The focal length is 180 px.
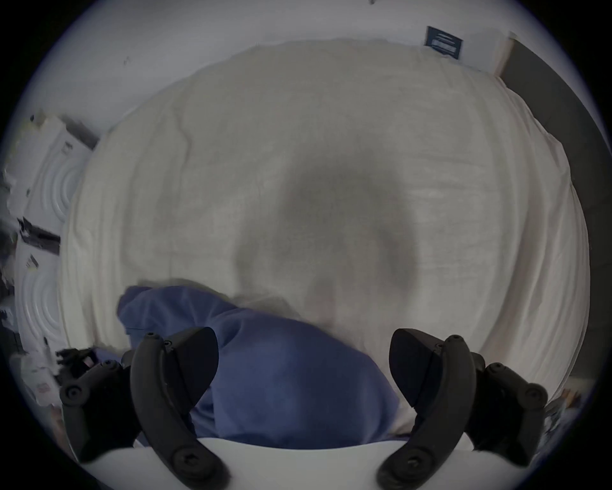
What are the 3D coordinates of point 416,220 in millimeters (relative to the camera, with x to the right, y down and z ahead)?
(92, -21, 132)

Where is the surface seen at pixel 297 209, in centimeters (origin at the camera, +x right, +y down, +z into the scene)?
(-0.7, -2.9, 14.6)

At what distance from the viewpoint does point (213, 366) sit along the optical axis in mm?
76

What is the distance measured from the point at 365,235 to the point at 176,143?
0.291m

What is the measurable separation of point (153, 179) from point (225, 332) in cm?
23.5

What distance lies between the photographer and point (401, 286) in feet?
0.407

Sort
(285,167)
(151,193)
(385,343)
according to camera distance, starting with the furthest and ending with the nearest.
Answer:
(151,193), (285,167), (385,343)

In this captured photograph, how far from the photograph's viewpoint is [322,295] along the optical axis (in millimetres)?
129

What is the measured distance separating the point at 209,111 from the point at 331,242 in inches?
11.04

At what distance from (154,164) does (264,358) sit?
30.3 centimetres

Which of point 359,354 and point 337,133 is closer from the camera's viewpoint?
point 359,354

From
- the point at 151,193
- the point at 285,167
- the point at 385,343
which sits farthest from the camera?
the point at 151,193

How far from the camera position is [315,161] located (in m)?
0.156

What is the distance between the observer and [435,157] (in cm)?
14.2

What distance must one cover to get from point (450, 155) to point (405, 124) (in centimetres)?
6.1

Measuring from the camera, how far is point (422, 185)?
138mm

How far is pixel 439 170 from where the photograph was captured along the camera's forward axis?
0.139m

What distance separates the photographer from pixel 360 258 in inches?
5.20

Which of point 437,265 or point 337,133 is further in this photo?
point 337,133

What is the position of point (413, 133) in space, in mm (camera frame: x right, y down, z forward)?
(119, -124, 152)

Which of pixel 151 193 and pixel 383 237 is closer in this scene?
pixel 383 237

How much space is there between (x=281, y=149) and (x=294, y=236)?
0.304ft

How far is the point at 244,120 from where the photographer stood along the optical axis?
0.186 meters
